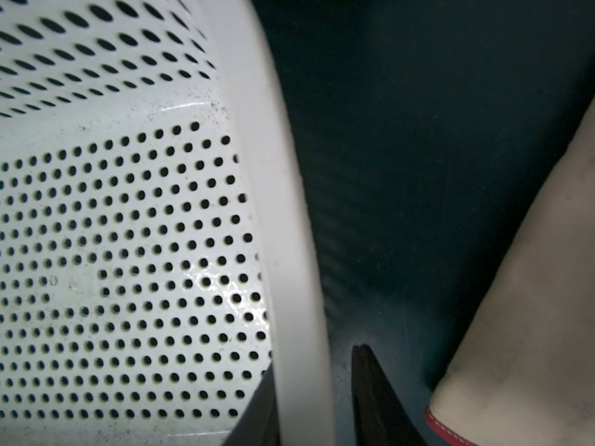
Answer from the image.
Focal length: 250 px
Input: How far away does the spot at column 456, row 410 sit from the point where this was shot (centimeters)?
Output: 11.5 cm.
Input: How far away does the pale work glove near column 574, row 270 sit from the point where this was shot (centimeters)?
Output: 10.1 cm.
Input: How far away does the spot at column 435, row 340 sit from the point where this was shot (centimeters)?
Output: 13.0 cm.
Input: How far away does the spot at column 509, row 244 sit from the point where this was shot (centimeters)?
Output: 11.9 cm.
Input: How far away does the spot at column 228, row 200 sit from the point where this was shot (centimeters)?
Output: 14.5 cm.
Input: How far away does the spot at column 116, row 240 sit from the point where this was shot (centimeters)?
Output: 16.4 cm.
